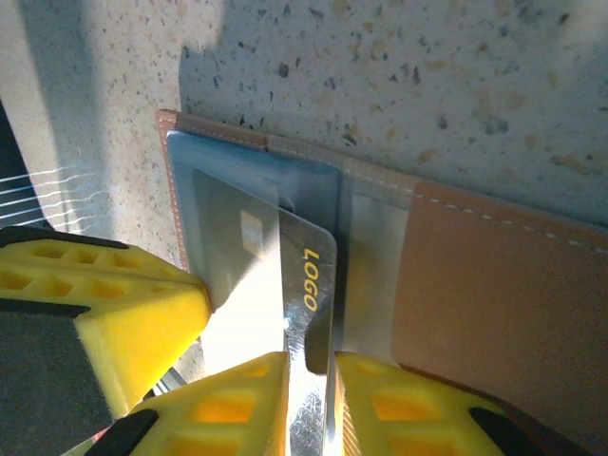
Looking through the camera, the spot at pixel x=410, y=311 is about 77 millimeters away.
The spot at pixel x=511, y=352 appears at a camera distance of 64 millimeters.
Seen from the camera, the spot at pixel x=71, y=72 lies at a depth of 211 millimeters.
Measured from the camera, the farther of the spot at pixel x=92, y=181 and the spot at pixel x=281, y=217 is the spot at pixel x=92, y=181.
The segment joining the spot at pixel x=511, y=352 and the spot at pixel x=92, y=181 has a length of 272 millimeters.
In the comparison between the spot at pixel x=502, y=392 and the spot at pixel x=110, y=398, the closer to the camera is the spot at pixel x=502, y=392.
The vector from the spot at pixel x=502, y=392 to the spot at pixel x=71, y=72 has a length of 253 millimeters.
